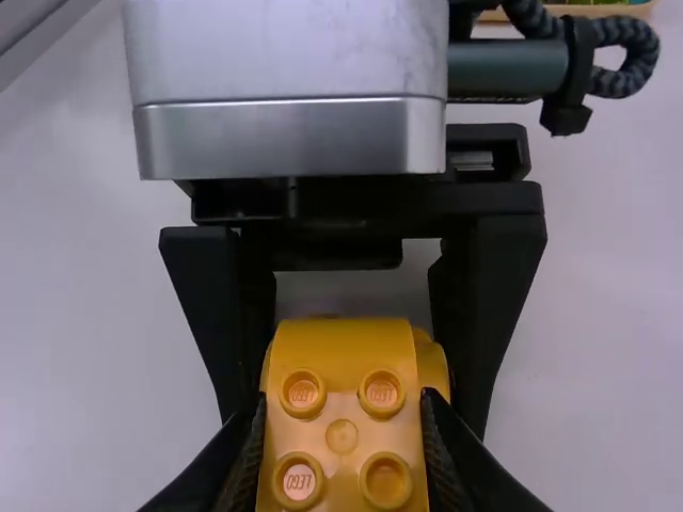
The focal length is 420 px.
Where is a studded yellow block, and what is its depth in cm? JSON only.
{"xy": [343, 381], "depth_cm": 9.2}
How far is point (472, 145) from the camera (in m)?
0.118
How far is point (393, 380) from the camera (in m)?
0.091
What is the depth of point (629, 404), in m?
0.146
